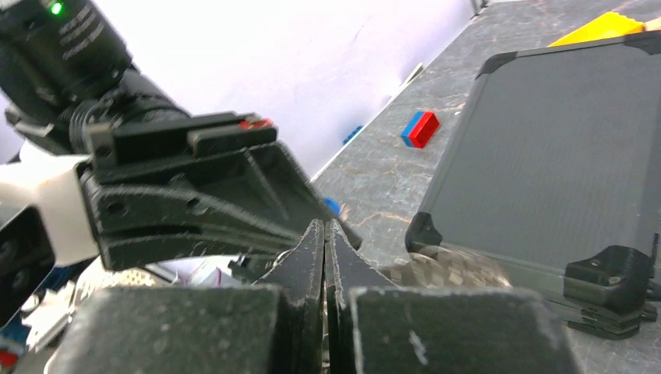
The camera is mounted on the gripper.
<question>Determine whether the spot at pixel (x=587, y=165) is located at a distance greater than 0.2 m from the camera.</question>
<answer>yes</answer>
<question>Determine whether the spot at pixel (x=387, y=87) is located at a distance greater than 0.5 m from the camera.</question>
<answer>yes</answer>
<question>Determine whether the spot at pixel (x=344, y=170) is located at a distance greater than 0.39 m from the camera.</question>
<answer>yes</answer>
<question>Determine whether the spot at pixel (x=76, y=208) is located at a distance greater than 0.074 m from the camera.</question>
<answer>yes</answer>
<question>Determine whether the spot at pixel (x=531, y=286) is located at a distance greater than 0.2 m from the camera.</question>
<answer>yes</answer>
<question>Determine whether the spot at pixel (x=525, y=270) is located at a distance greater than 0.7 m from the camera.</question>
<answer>no</answer>
